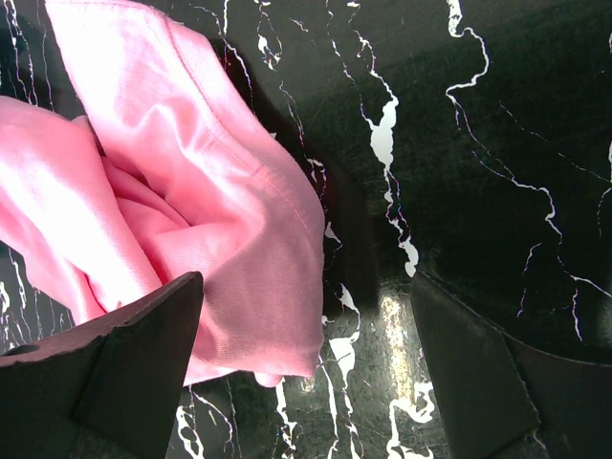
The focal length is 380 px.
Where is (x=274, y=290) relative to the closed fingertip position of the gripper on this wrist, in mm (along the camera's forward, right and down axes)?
(6, -13, 4)

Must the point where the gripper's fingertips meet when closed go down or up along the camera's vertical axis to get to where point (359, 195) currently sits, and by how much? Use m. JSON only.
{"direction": "up", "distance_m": 0.037}

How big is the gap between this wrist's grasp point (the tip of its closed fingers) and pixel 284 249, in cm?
1.7

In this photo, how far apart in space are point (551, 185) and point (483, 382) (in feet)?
0.276

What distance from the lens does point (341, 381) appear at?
19.5cm

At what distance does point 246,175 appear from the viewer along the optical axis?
0.533 ft

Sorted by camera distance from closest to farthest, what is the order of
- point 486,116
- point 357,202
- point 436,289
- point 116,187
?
point 436,289 → point 486,116 → point 357,202 → point 116,187

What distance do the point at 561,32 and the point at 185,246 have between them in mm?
169

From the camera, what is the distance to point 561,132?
131 millimetres

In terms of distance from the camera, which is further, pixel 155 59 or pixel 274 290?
pixel 155 59

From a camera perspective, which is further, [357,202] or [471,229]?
[357,202]

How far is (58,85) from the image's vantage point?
0.306 m

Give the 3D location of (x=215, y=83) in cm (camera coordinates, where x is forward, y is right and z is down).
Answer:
(18.6, -4.7, -7.5)

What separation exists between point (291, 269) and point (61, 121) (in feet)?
0.514

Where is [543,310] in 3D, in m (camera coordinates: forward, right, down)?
(0.141, 0.089, 0.029)

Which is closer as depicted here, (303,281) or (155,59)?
(303,281)

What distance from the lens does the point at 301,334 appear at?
15.5cm

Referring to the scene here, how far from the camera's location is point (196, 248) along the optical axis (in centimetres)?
17.0

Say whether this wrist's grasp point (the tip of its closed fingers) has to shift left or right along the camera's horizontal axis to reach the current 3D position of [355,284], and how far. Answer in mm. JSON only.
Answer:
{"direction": "right", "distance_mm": 24}

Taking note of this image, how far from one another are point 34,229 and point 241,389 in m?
0.150

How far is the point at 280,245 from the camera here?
0.512 ft

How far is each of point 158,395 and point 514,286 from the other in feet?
0.433

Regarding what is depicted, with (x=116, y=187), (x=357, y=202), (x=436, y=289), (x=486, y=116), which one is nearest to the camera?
(x=436, y=289)

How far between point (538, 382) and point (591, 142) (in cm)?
10.0

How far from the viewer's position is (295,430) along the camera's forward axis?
0.216 m

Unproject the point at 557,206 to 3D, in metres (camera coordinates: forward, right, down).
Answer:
(0.134, 0.090, -0.010)

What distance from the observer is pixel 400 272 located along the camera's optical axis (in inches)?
6.69
